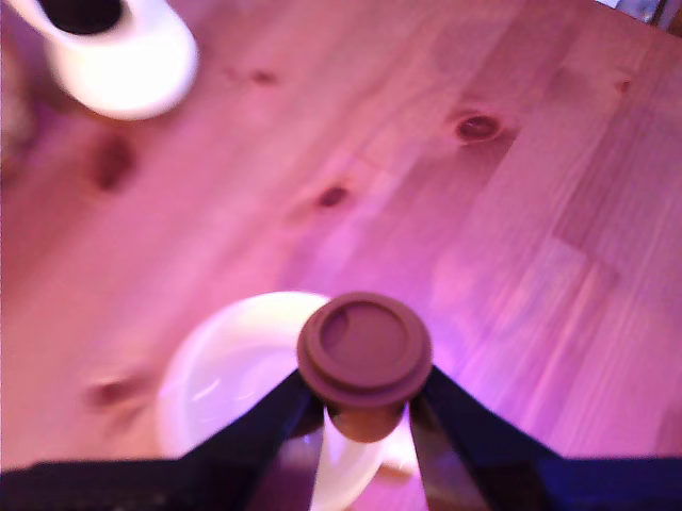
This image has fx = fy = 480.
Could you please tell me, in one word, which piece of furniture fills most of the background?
Table
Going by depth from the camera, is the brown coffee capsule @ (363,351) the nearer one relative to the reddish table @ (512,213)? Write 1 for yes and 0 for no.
1
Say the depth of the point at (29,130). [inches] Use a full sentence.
The point at (29,130) is at a depth of 11.7 in.
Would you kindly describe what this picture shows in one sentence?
A gripper with dark fingers holds a small round brown capsule-like object above a wooden table, with a white round dish below it and a white object with a dark opening at the upper left.
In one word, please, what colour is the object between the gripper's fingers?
Brown
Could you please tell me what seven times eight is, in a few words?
It is fifty-six.
